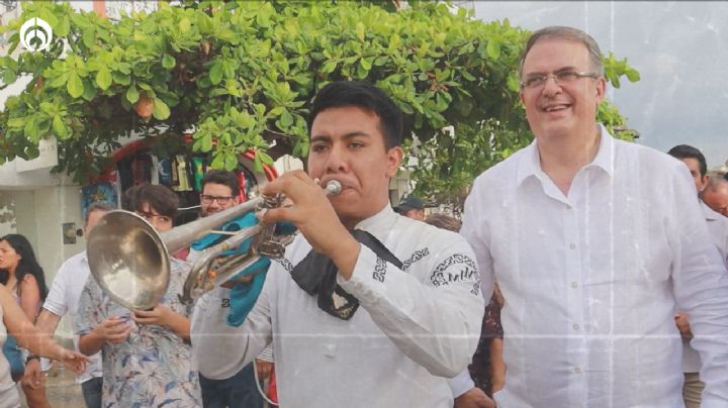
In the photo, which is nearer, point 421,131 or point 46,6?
point 421,131

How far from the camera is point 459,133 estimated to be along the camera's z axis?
1.65 m

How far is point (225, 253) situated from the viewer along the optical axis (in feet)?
3.99

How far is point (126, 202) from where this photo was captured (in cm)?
184

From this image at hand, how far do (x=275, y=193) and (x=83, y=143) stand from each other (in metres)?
0.94

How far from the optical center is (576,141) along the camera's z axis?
144 cm

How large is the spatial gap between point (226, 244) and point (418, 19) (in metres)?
0.96

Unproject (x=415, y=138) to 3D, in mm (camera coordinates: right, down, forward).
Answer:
(108, -138, 1595)

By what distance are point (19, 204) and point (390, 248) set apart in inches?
45.1

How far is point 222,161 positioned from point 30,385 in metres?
0.88

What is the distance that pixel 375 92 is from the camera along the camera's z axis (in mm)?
1355

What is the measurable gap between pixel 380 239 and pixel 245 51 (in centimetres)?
66

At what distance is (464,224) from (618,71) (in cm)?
43

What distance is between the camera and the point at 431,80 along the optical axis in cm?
163

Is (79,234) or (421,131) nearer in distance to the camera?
(421,131)

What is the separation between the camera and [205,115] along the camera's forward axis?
1.71 metres

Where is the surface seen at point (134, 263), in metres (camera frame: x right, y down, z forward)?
(-0.37, 0.10, 1.22)

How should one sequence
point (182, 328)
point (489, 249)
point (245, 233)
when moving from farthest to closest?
point (182, 328), point (489, 249), point (245, 233)

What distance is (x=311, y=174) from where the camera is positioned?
1319 millimetres

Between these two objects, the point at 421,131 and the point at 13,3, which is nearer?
the point at 421,131

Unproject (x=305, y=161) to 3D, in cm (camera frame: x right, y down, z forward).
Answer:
(-12, -9, 160)

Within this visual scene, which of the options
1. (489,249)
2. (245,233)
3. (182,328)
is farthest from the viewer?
(182,328)

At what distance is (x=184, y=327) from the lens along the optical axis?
1812 millimetres
